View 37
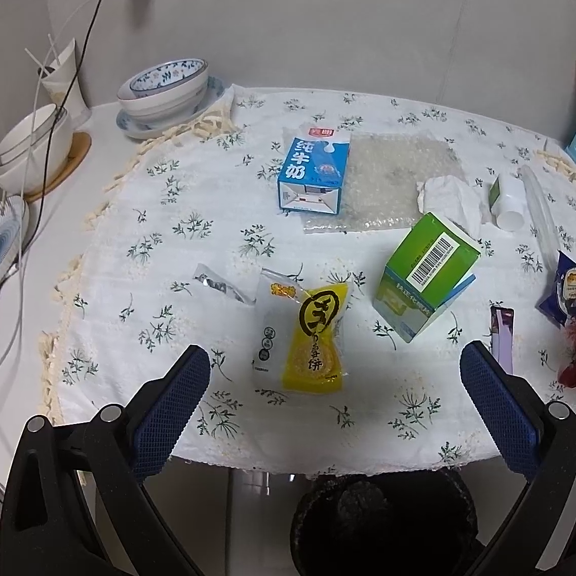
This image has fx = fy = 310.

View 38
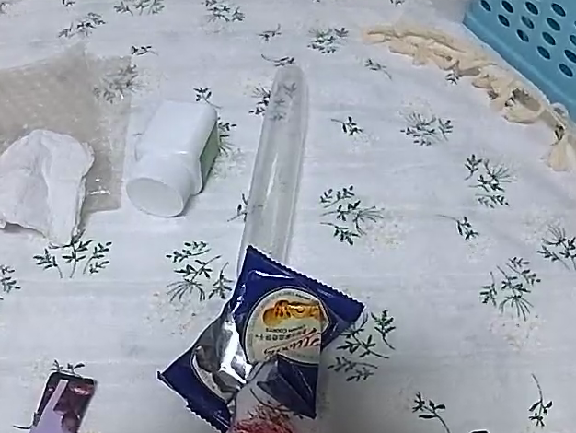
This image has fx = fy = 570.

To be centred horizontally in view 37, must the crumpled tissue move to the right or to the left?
left
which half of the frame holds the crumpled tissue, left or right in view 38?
left
